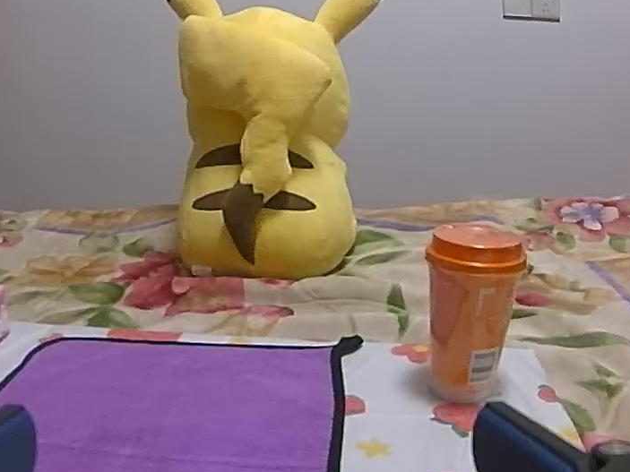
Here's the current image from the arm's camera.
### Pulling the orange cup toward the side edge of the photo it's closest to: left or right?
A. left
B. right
B. right

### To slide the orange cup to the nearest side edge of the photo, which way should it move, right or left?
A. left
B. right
B. right

